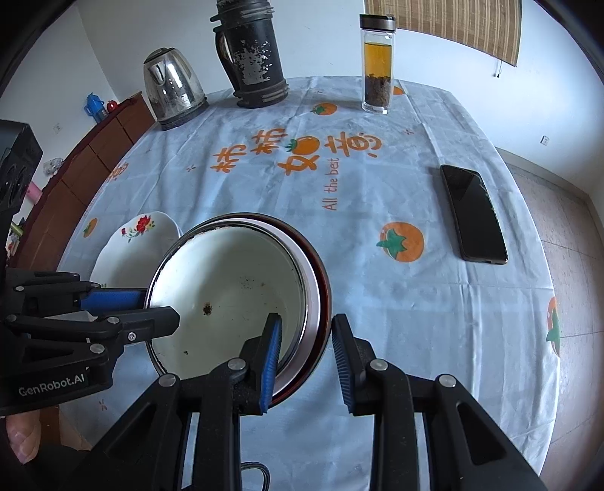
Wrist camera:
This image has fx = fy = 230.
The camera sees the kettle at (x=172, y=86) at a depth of 40.7 centimetres.
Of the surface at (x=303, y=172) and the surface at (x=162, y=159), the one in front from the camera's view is the surface at (x=303, y=172).
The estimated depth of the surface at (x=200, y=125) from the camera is 45.8 centimetres.
